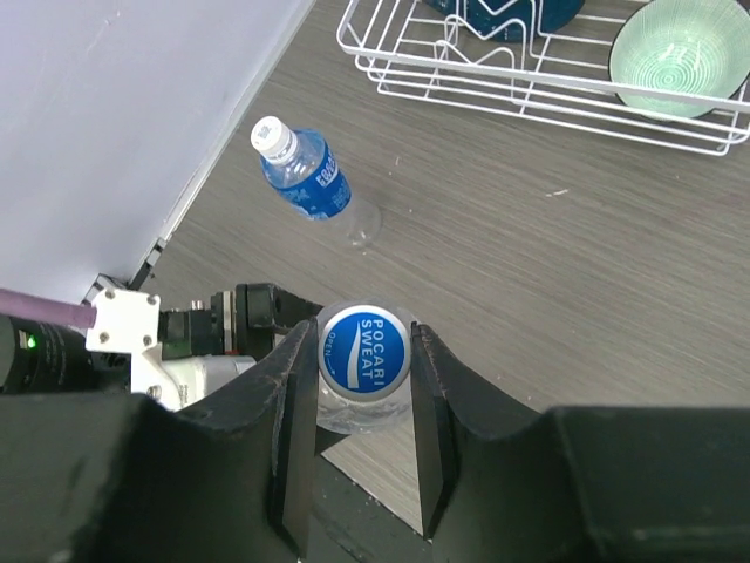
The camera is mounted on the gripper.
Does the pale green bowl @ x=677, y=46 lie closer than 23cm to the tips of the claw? no
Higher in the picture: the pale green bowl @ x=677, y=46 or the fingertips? the pale green bowl @ x=677, y=46
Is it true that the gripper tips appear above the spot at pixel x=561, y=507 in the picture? yes
